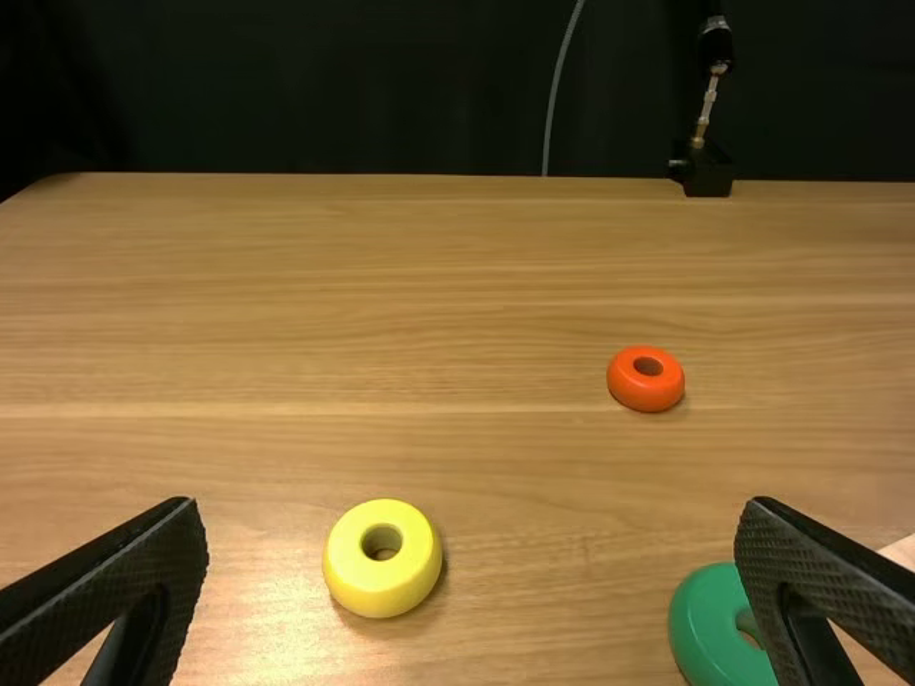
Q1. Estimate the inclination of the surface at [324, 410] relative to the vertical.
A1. about 90 degrees

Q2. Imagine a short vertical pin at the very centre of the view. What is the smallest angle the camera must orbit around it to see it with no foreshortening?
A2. about 38 degrees

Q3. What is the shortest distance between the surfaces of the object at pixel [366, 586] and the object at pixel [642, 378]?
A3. about 0.138 metres

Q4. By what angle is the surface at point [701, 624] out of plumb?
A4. about 79 degrees

